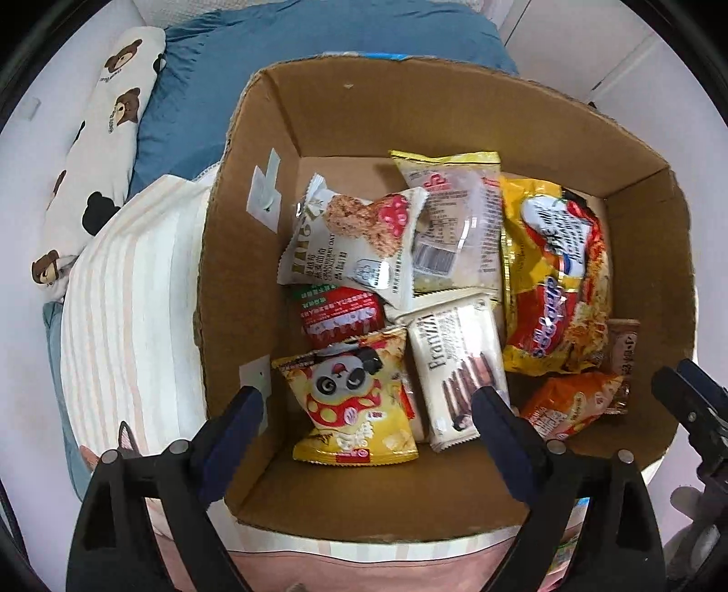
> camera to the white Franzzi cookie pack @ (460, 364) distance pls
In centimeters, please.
~17.5cm.
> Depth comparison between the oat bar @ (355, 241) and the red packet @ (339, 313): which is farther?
The red packet.
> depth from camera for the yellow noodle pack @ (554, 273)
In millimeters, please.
~166mm.
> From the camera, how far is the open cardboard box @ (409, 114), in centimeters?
~14.8cm.
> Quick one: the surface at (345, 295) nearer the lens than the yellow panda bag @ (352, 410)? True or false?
False.
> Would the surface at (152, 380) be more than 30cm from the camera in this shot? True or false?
False.
